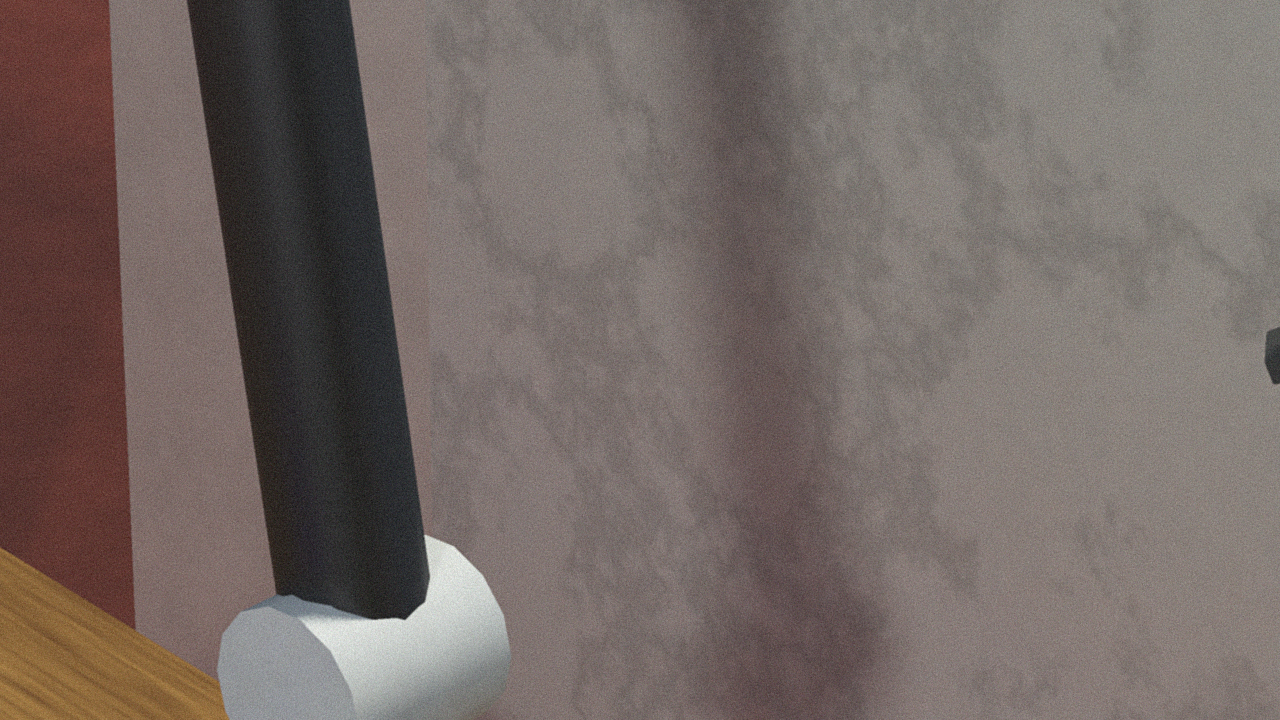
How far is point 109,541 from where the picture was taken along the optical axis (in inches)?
135.96

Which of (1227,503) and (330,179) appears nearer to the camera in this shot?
(330,179)

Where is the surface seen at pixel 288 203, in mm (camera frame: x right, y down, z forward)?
(-90, -40, 1293)

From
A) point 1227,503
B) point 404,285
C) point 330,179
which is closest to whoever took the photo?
point 330,179

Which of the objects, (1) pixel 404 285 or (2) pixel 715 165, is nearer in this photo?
(2) pixel 715 165

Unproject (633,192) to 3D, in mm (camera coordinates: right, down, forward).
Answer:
(-2, -61, 1826)

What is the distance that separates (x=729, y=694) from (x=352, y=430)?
571 mm

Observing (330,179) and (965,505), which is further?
(965,505)

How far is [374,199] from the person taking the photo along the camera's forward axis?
1.312 metres

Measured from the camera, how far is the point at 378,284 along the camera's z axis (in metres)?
1.313

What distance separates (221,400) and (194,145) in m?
0.145

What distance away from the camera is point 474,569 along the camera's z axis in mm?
1357

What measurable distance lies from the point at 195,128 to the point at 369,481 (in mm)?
1363

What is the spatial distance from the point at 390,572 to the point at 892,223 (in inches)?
16.96

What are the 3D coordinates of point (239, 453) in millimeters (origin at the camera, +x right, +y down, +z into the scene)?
(-216, 51, 2719)

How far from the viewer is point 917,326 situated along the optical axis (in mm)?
1724

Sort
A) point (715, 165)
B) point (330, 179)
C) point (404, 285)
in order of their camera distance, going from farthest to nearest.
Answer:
1. point (404, 285)
2. point (715, 165)
3. point (330, 179)

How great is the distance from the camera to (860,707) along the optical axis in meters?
1.806

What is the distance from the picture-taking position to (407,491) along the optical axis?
1331 millimetres

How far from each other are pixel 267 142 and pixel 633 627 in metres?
0.638

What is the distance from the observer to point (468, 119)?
189.2 centimetres

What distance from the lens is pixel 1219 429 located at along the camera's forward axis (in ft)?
5.322

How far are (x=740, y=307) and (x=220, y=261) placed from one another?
36.35 inches
